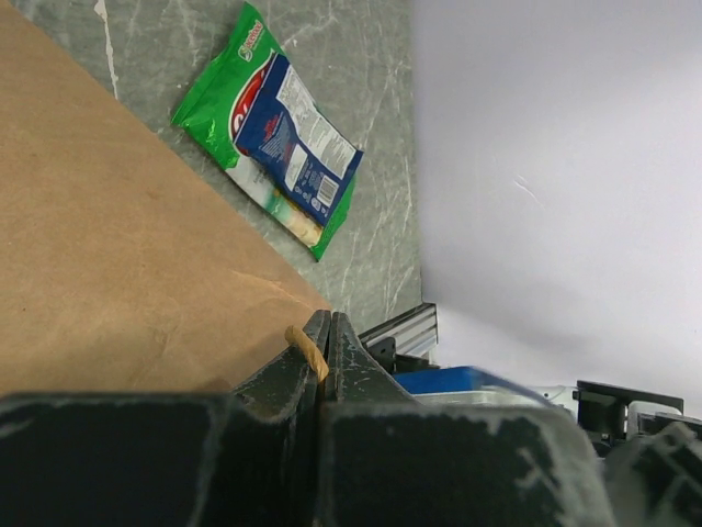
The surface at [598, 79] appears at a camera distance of 71.5 cm.
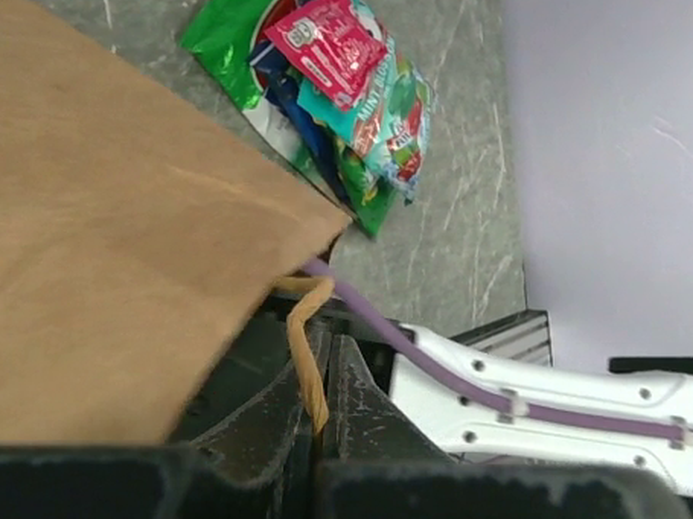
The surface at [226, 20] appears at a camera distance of 50.7 cm.
